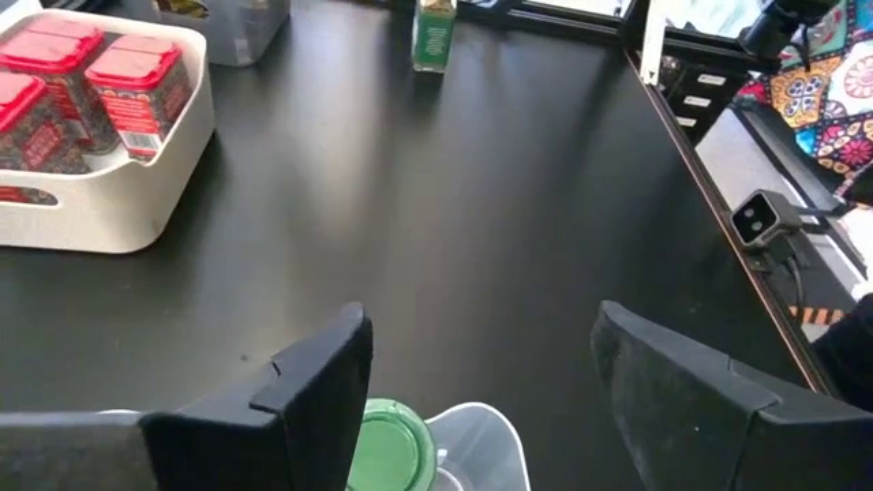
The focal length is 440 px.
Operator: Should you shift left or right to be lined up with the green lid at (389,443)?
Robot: left
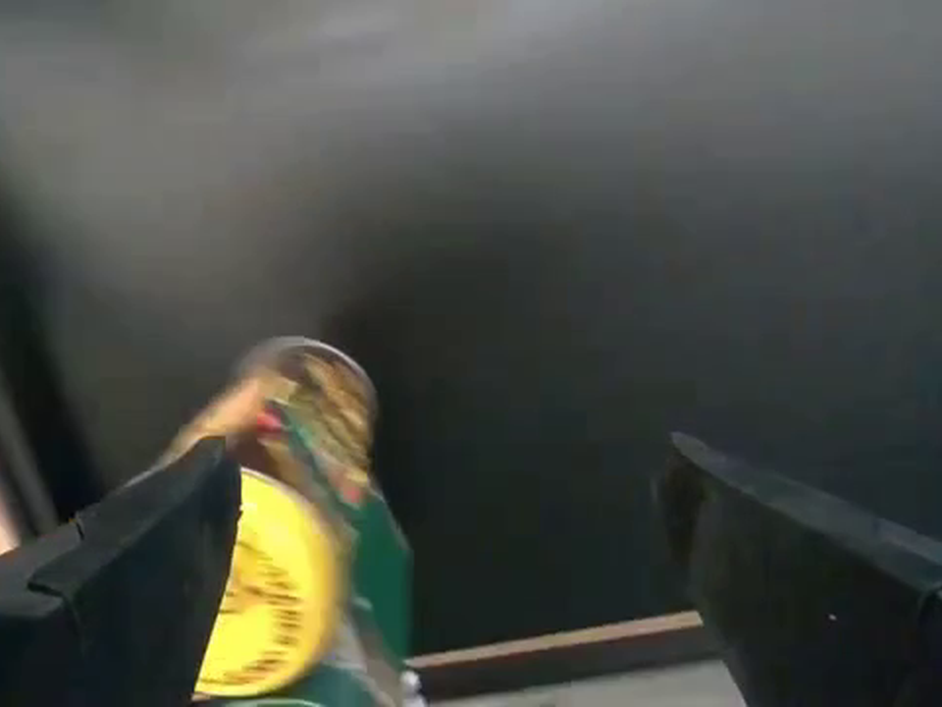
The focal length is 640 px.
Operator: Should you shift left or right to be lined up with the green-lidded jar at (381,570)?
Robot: left
